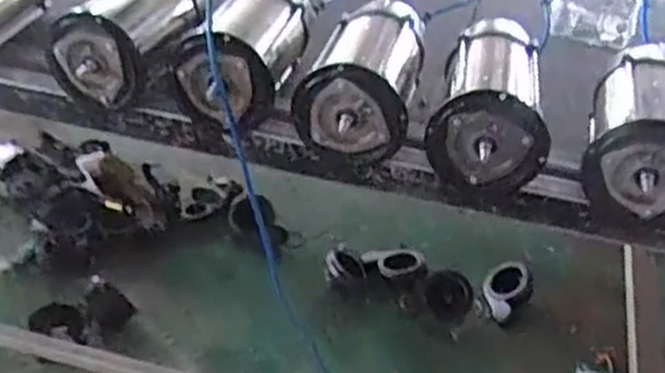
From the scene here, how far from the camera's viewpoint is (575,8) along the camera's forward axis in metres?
1.491

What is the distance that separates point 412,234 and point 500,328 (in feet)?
1.127

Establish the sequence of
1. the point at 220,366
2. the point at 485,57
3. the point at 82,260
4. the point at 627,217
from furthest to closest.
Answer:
the point at 82,260
the point at 220,366
the point at 485,57
the point at 627,217

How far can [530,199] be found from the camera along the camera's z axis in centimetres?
100.5

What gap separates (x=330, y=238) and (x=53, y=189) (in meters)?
0.776

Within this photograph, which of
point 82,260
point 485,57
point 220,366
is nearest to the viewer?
point 485,57

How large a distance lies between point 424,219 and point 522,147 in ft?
3.801

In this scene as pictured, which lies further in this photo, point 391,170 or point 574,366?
point 574,366

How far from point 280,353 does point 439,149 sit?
113.7 centimetres

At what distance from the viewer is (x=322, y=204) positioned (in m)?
2.214

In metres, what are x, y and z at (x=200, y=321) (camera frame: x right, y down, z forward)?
(-0.355, 0.366, 2.129)

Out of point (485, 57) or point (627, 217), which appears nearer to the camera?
point (627, 217)

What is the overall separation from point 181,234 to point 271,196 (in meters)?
0.273

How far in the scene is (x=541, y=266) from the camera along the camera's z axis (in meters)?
1.969

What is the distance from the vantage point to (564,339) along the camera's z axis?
1.888 metres

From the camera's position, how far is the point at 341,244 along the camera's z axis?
7.187ft

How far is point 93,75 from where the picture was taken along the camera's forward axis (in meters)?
1.041

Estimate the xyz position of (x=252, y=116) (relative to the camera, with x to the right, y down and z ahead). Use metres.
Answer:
(-0.105, -0.092, 1.034)

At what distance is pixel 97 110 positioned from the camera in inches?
42.29

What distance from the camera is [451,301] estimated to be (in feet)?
6.446

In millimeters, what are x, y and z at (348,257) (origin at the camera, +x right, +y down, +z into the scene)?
(41, 188, 2066)

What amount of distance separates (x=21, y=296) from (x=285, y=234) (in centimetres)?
69.3

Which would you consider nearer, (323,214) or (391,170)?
(391,170)
